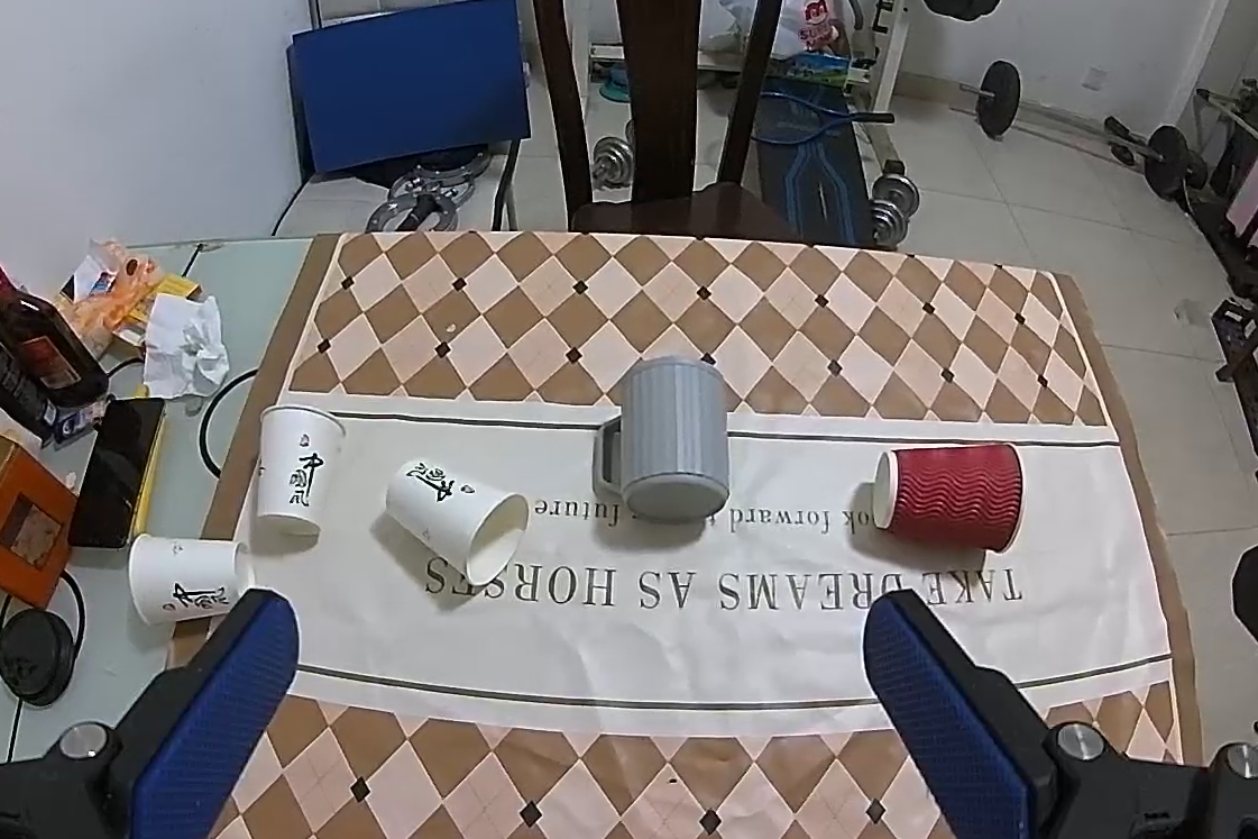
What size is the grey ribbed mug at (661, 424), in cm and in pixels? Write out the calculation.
Real span: about 12.7 cm
Edges: (661, 357), (661, 520)
Span in pixels = 520 - 357 = 163 px
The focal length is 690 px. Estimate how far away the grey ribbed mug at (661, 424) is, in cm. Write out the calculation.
Depth = focal length * real span / span in pixels = 690 * 12.7 / 163 = 53.8 cm
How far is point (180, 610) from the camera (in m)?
0.461
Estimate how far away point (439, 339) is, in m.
0.664
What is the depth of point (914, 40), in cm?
214.7
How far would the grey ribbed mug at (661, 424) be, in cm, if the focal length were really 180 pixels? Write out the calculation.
Depth = focal length * real span / span in pixels = 180 * 12.7 / 163 = 14.0 cm
